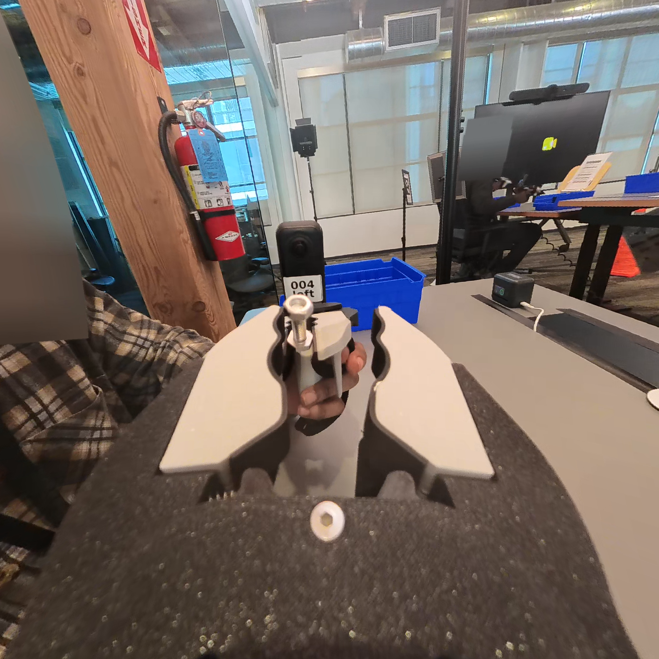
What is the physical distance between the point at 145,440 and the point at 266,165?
509.4 cm

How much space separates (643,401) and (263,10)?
16.605 ft

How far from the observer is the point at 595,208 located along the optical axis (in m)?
1.747

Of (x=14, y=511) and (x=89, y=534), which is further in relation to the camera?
(x=14, y=511)

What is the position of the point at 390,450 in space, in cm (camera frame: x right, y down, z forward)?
(1.5, 3.0, 6.8)

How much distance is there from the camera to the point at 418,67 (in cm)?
424.5

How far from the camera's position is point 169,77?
11.560 feet

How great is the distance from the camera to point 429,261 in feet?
13.985

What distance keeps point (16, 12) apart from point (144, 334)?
152.44 inches

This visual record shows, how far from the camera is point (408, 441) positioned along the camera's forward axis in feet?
0.221

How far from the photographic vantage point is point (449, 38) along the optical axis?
3.643 metres

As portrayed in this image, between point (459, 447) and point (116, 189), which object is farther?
point (116, 189)

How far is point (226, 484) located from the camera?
63 millimetres

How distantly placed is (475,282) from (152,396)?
80.1cm

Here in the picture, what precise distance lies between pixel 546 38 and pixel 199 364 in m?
6.248

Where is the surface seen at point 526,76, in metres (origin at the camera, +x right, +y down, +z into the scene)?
(2.896, -3.724, 4.068)

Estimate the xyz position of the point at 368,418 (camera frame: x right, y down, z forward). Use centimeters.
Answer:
(1.1, 2.5, 7.7)

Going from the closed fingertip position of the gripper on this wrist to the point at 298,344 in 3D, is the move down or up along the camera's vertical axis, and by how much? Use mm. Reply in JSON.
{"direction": "down", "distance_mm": 18}

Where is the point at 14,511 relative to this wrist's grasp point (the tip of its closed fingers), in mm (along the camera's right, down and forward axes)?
(-271, 166, 94)

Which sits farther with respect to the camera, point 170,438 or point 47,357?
point 47,357

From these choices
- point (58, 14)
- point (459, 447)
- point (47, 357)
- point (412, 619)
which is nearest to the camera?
point (412, 619)

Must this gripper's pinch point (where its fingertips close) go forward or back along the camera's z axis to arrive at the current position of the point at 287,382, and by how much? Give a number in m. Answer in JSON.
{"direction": "forward", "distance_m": 0.117}

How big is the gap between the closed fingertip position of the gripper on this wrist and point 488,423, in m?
0.089

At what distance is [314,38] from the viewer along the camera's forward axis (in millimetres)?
3777

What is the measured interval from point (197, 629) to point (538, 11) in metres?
5.888

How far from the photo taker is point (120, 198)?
0.666 metres

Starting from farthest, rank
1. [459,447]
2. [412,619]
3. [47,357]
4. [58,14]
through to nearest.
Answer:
[58,14] → [47,357] → [459,447] → [412,619]
